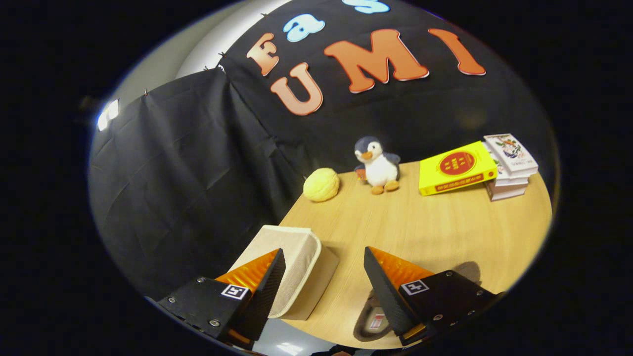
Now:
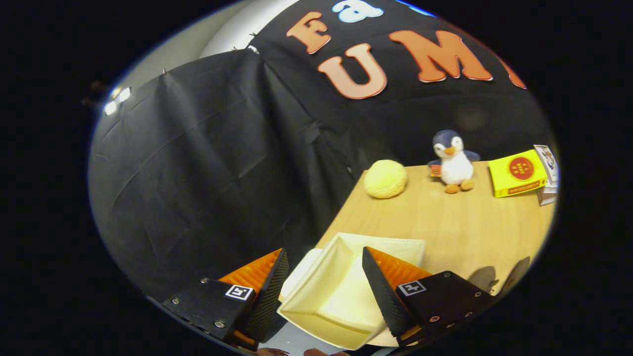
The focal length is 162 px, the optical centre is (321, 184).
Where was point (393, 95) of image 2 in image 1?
[331, 108]
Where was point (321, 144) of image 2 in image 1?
[277, 157]
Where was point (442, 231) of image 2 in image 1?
[363, 226]
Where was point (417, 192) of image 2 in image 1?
[348, 194]
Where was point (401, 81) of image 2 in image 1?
[335, 95]
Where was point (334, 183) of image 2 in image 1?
[291, 190]
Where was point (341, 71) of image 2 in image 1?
[287, 91]
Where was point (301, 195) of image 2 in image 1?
[262, 201]
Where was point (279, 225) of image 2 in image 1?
[244, 228]
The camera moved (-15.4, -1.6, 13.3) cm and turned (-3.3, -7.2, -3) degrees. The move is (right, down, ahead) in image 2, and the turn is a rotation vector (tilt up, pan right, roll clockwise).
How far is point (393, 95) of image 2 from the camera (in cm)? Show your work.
Match in image 1: (331, 108)
Lens distortion: too large to triangulate
Depth by eye ≈ 55.5 cm
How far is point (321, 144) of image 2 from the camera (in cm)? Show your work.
Match in image 1: (277, 157)
Lens distortion: too large to triangulate
Depth by eye ≈ 95.6 cm
